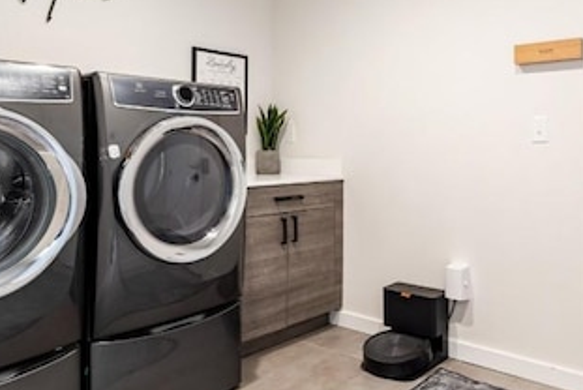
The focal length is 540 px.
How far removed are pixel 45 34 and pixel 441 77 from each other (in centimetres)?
194

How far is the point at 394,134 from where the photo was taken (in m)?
2.93

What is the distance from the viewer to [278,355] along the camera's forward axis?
289 centimetres

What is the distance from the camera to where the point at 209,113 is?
224 centimetres

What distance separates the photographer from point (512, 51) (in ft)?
7.84

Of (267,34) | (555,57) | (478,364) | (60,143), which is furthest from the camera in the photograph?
(267,34)

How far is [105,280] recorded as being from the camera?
6.53 ft

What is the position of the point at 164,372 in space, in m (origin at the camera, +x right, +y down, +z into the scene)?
(-0.47, 0.66, 2.19)

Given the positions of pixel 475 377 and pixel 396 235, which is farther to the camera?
pixel 396 235

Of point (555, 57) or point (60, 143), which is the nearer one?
point (60, 143)

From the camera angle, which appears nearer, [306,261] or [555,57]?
[555,57]

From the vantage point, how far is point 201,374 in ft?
7.60

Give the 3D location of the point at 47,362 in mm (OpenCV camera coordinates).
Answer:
(-770, 529, 1904)

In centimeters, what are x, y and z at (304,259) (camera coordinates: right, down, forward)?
(9, 35, 303)

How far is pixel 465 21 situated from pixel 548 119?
0.66 metres

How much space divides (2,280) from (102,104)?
633mm

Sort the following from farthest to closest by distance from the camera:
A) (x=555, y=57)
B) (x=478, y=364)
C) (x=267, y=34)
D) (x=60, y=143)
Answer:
(x=267, y=34), (x=478, y=364), (x=555, y=57), (x=60, y=143)

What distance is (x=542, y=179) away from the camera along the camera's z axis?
234cm

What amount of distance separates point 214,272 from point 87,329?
504mm

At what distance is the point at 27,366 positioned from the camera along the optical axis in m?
1.86

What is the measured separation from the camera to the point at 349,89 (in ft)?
10.3

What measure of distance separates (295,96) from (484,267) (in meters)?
1.62

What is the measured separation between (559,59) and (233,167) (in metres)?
1.51
